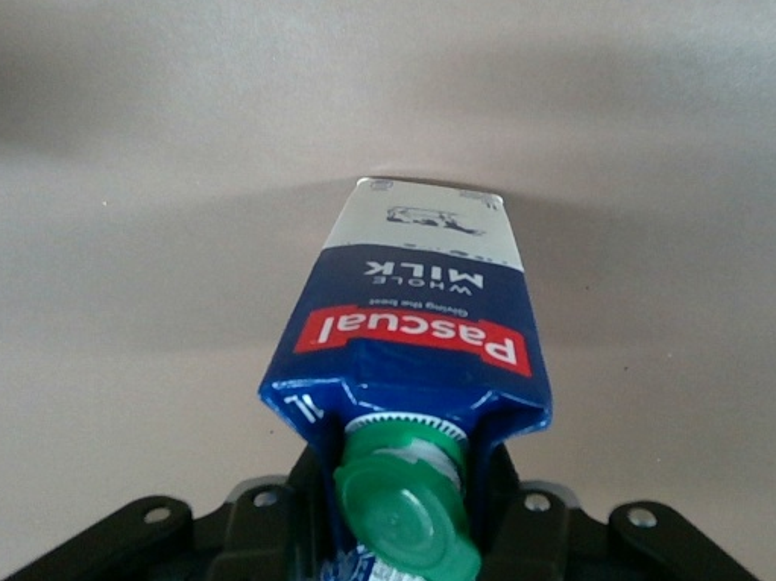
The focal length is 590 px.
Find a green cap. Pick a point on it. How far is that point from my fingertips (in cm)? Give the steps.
Where the fingertips would meet: at (409, 474), depth ≈ 16.4 cm
Green cap: at (397, 480), depth ≈ 11.8 cm
Forward = object depth - fingertip depth = 11.8 - 16.4 = -4.6 cm
Right of the fingertips ≈ 0.0 cm
Down from the fingertips ≈ -1.7 cm
Total distance = sqrt(forward^2 + right^2 + down^2) = sqrt((-4.6)^2 + 0.0^2 + (-1.7)^2) = 4.9 cm
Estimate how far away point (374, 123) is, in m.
0.302
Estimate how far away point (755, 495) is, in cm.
38.0
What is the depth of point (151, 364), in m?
0.341
